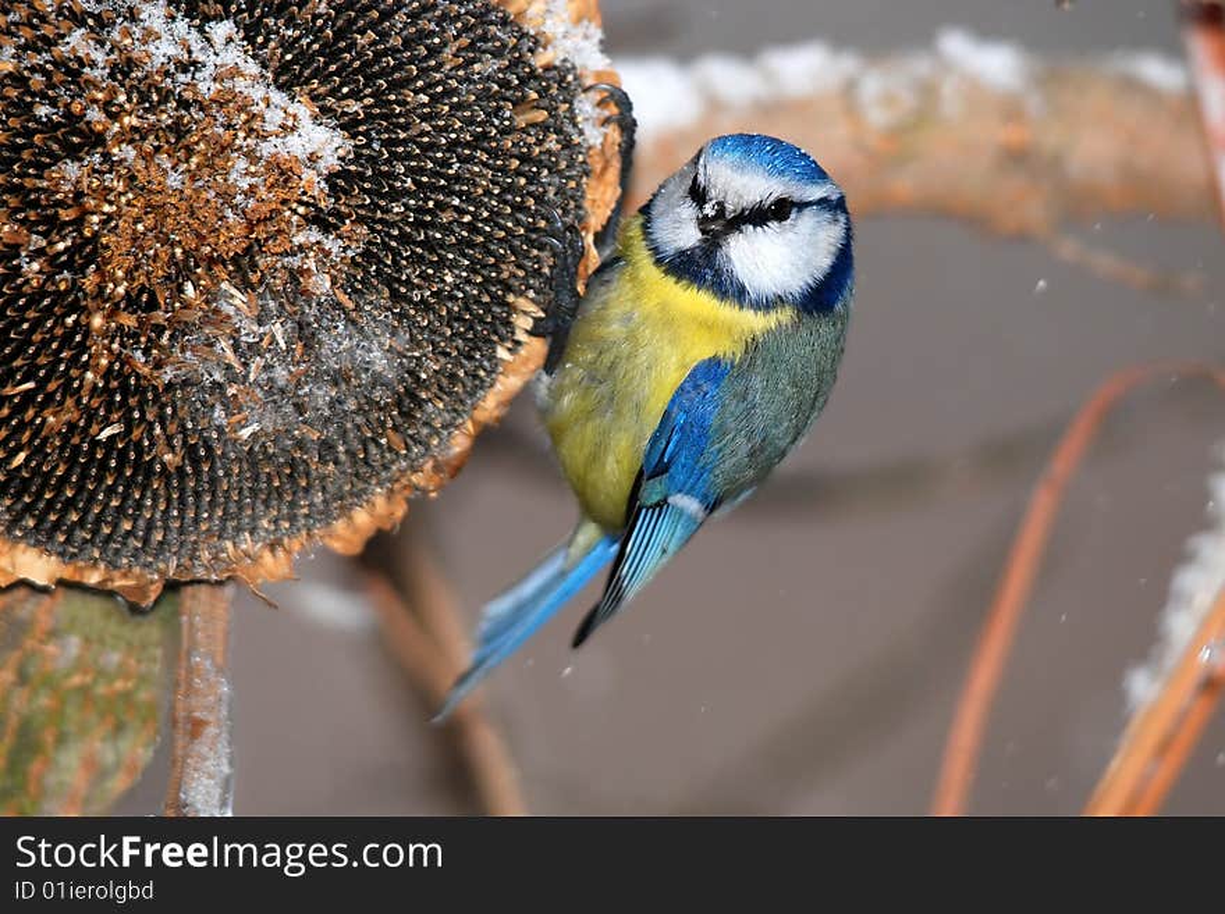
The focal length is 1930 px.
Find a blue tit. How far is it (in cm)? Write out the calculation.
Position in the image: (685, 372)
Endpoints: (443, 714), (806, 155)
Span in the image = √((806 - 443)² + (714 - 155)²) = 667 px
True span ≈ 11.3 cm
Distance = focal length · true span / span in the image = 1930 · 11.3 / 667 = 32.7 cm
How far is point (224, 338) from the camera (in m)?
0.276
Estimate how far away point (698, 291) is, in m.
0.321
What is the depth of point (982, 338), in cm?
48.3
